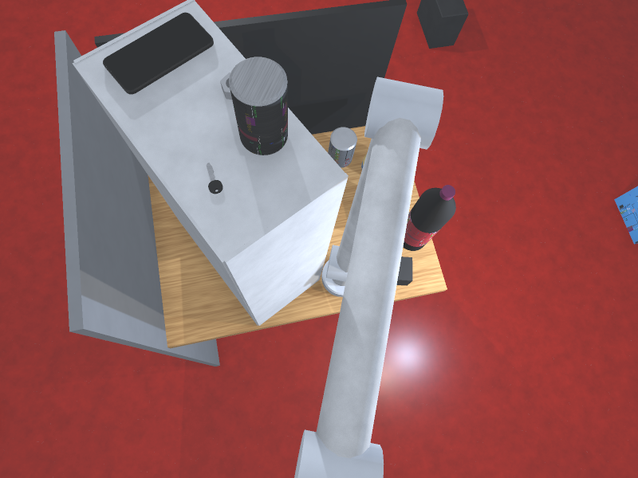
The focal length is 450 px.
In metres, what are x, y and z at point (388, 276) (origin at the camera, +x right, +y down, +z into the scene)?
(0.084, 0.046, 0.543)

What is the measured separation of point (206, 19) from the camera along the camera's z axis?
67.7cm

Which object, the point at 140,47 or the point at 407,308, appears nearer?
the point at 140,47

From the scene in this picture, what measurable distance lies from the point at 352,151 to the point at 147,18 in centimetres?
192.9

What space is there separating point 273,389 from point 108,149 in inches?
52.61

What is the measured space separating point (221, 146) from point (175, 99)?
99 mm

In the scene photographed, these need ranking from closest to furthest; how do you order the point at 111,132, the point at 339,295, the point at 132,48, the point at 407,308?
the point at 132,48, the point at 111,132, the point at 339,295, the point at 407,308

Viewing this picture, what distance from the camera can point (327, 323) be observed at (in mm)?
2058

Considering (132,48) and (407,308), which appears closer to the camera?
(132,48)

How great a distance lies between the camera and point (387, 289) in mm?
539

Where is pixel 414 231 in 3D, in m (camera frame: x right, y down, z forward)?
(0.241, -0.019, 1.135)

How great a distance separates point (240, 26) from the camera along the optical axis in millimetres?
1121

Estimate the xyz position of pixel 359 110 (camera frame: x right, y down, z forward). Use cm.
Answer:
(14.3, -45.9, 160.0)

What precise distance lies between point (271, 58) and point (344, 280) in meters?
0.658

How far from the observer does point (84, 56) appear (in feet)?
2.109

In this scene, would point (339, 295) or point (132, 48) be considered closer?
point (132, 48)

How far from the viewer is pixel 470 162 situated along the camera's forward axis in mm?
2364

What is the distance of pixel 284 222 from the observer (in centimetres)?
58.9

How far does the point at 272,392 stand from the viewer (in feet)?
6.404

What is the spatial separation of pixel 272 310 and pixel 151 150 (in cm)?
59.1

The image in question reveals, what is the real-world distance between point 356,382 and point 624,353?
7.034ft

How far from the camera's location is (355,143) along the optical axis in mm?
1229

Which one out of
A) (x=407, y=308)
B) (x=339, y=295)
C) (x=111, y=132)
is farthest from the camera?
(x=407, y=308)
